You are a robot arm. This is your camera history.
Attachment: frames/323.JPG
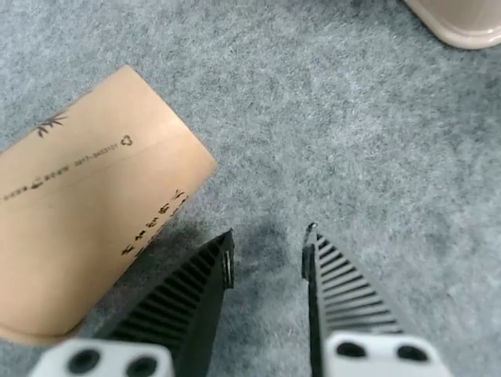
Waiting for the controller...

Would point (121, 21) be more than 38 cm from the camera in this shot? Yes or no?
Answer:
no
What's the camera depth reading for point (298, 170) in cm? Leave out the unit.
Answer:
15.0
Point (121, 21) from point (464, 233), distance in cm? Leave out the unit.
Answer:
19.5
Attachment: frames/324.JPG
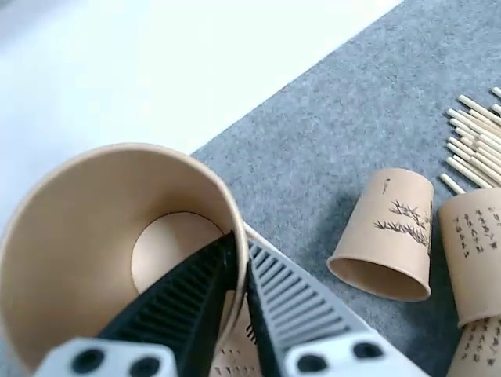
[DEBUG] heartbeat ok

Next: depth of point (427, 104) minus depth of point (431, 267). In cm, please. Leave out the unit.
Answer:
6.7
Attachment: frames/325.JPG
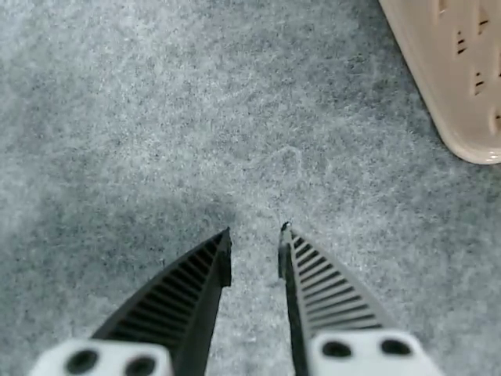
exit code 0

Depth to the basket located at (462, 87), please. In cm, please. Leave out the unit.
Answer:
13.8
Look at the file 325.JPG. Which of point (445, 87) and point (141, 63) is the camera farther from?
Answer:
point (141, 63)
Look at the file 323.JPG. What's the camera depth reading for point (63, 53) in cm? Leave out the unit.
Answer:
20.1
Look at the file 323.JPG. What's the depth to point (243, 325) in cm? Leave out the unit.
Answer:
14.2
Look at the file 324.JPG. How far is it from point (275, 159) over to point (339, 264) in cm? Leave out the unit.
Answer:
13.7
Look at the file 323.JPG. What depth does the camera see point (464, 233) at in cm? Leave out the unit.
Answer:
12.8
